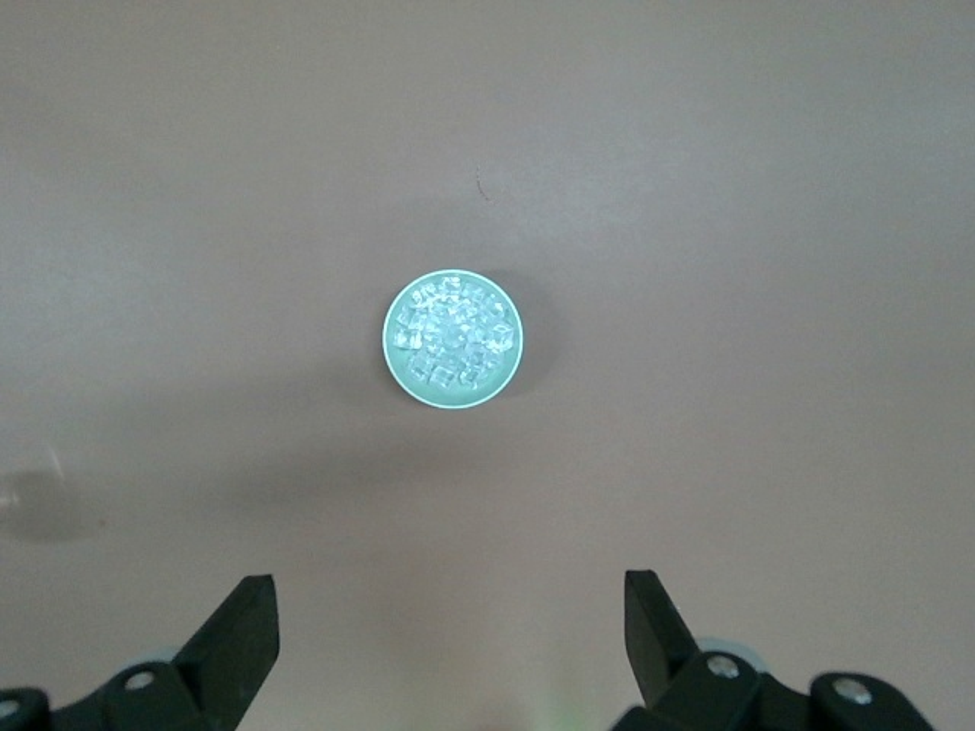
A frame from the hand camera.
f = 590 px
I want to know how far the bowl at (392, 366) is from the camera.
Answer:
That's 57.6 cm.
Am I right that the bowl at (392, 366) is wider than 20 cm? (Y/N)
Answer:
N
